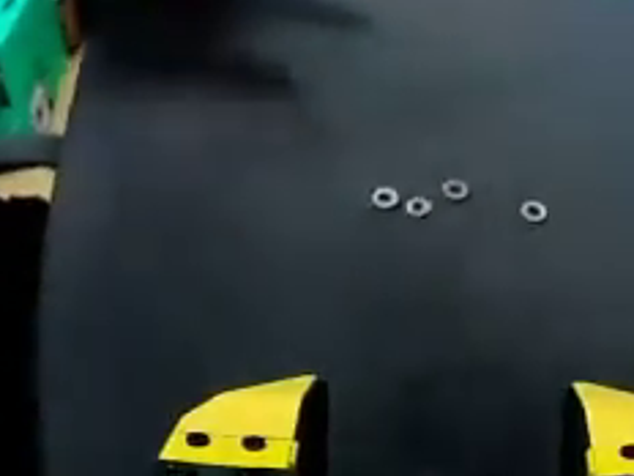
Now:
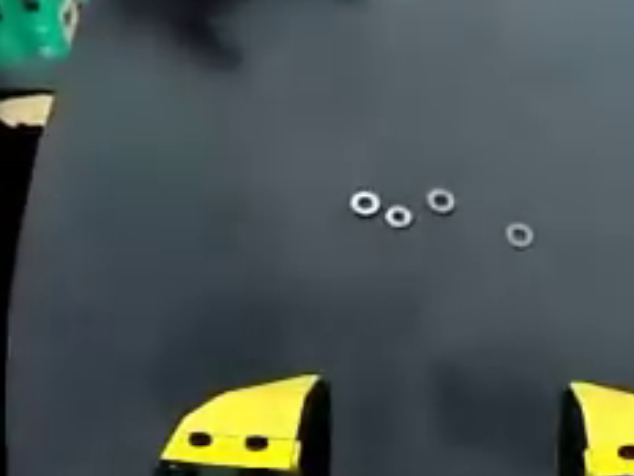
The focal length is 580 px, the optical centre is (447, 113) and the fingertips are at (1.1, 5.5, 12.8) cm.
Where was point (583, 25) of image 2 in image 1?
[557, 37]
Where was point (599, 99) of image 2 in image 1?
[584, 96]
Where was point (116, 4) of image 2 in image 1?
[115, 56]
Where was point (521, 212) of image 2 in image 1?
[532, 190]
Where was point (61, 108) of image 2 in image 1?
[68, 155]
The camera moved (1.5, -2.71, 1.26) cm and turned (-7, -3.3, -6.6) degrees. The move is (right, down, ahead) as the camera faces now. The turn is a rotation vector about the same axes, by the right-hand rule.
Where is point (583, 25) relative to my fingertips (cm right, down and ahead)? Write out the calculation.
Same point in image 1: (557, 37)
Lens distortion: small
With the camera's turn undone = (557, 37) rotated by (7, 3.3, 6.6) degrees = (607, -22)
Parallax in y = -22 - 25 = -47 px
Pixels from centre = -22 - 113 = -135 px
Depth = (focal length * move down - pixels from centre * move ahead) / parallax = (580 * (-2.71) - (-135) * 1.26) / (-47) = (-1571.8 - (-170.1)) / (-47) = -1401.7 / (-47) = 29.8 cm
Right of the camera: about 7.2 cm
Down from the camera: about -4.6 cm
From the fingertips = (right, down, depth) - fingertips = (7.2, -4.6, 29.8) - (1.1, 5.5, 12.8) = (6.1, -10.1, 17.0) cm
If I closed now, would that point be between the fingertips? no
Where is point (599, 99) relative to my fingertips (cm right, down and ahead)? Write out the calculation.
Same point in image 1: (584, 96)
Lens distortion: small
With the camera's turn undone = (584, 96) rotated by (7, 3.3, 6.6) degrees = (626, 42)
Parallax in y = 42 - 99 = -57 px
Pixels from centre = 42 - 113 = -71 px
Depth = (focal length * move down - pixels from centre * move ahead) / parallax = (580 * (-2.71) - (-71) * 1.26) / (-57) = (-1571.8 - (-89.46)) / (-57) = -1482.34 / (-57) = 26.0 cm
Right of the camera: about 7.0 cm
Down from the camera: about -0.6 cm
From the fingertips = (right, down, depth) - fingertips = (7.0, -0.6, 26.0) - (1.1, 5.5, 12.8) = (5.9, -6.1, 13.2) cm
If I closed now, would that point be between the fingertips? no
